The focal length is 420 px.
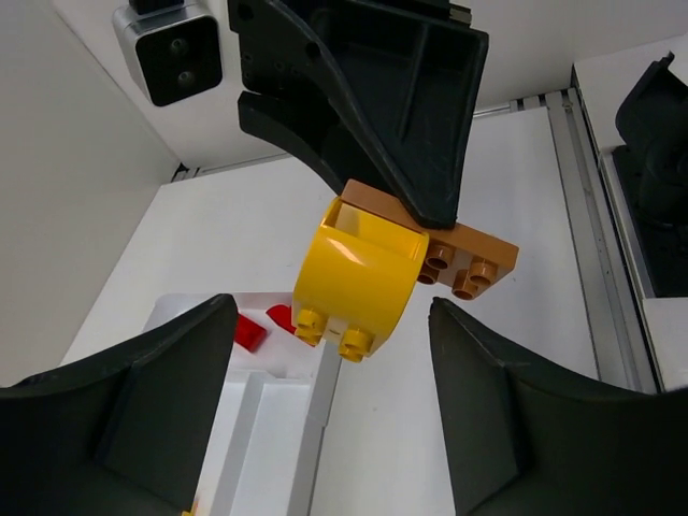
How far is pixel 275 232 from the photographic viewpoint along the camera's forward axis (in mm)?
618

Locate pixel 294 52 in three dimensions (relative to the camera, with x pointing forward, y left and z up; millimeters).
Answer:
(163, 19, 81)

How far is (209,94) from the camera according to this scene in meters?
0.736

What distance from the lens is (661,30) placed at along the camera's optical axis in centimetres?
54.1

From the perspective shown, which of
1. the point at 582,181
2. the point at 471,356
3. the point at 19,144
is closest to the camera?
the point at 471,356

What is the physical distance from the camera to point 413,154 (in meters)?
0.150

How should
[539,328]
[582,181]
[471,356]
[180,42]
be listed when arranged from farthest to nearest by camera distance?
[582,181] > [539,328] > [180,42] > [471,356]

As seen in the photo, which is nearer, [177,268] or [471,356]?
[471,356]

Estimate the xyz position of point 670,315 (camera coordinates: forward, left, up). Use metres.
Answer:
(0.355, -0.278, -0.046)

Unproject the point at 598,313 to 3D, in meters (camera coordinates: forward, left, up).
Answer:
(0.387, -0.235, -0.048)

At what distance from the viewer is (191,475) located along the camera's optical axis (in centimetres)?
11.2

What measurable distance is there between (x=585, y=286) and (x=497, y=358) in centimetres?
37.5

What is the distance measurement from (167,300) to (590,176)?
1.798 feet

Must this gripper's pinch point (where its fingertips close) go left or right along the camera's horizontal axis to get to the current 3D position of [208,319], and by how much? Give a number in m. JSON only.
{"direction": "left", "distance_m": 0.034}

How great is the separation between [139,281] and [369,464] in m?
0.479

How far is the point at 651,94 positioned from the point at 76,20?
2.568ft

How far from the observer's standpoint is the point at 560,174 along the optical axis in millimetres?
502

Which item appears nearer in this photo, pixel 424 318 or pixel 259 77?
pixel 259 77

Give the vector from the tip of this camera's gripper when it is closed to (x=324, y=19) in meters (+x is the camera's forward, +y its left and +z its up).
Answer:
(0.012, 0.002, 0.110)

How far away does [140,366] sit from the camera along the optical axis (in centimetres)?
8.6

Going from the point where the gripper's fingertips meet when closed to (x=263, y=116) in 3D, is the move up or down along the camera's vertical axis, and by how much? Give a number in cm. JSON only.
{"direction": "up", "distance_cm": 8.7}

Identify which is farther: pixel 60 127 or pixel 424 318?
pixel 60 127

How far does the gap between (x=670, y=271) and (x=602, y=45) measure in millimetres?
360

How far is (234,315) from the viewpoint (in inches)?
6.08

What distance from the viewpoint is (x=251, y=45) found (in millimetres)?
187

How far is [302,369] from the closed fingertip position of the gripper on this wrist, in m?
0.331

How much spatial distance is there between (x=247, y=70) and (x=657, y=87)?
0.322m
